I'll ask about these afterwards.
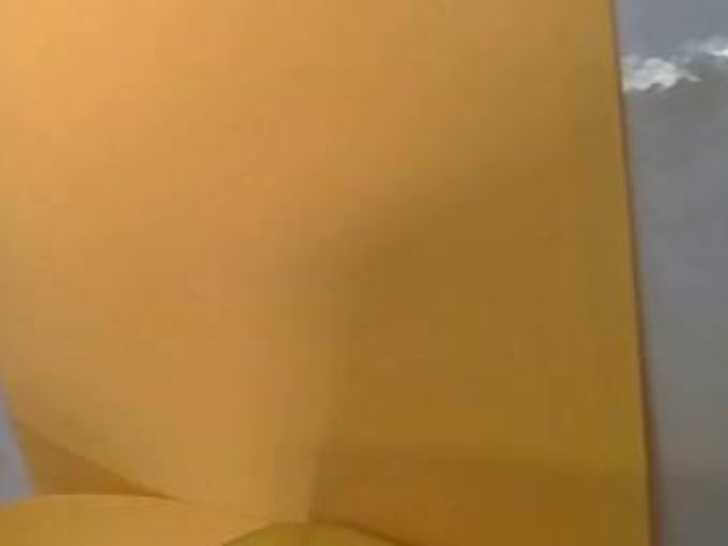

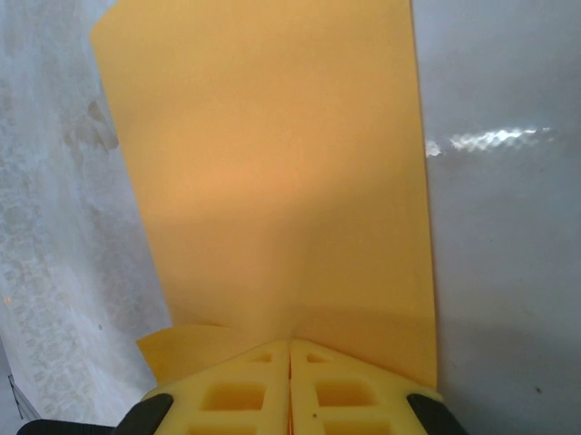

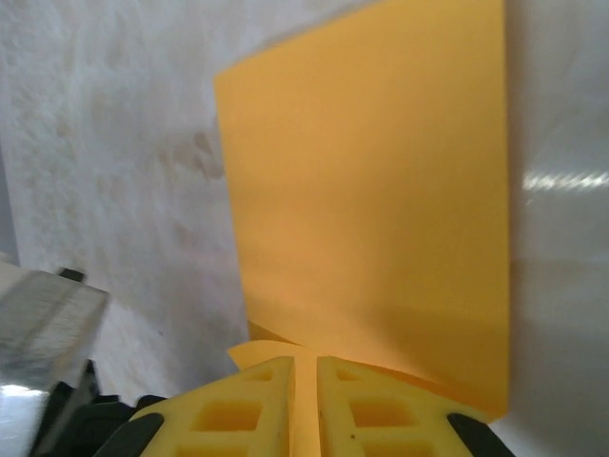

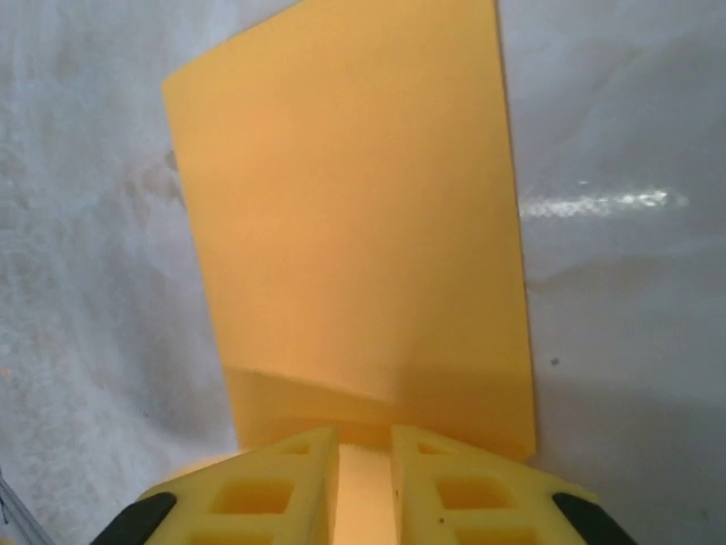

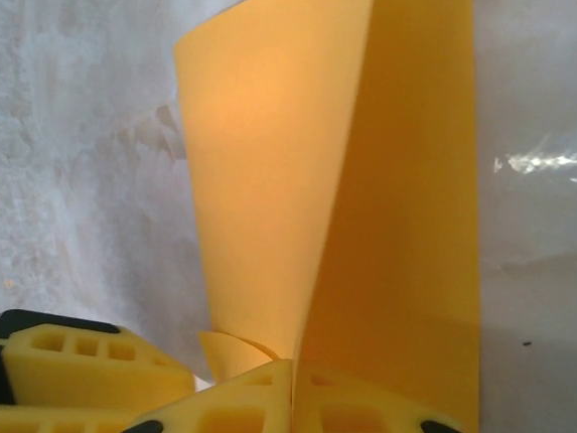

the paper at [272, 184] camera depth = 107mm
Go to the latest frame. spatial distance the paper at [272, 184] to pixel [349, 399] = 58mm
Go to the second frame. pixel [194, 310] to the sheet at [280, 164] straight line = 67mm
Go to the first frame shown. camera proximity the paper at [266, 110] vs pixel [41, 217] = The paper at [266, 110]
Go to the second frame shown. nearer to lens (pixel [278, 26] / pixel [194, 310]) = Pixel [278, 26]
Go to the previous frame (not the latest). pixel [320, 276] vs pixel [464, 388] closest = Pixel [464, 388]
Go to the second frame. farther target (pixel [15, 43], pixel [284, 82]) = Pixel [15, 43]
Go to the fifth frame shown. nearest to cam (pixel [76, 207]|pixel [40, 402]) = Pixel [40, 402]
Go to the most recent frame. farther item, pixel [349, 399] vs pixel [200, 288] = Pixel [200, 288]
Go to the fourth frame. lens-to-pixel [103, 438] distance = 243mm
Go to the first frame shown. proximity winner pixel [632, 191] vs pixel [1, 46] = Pixel [632, 191]
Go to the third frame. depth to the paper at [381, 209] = 101mm
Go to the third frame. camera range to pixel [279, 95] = 122mm
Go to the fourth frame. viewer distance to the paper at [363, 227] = 99mm
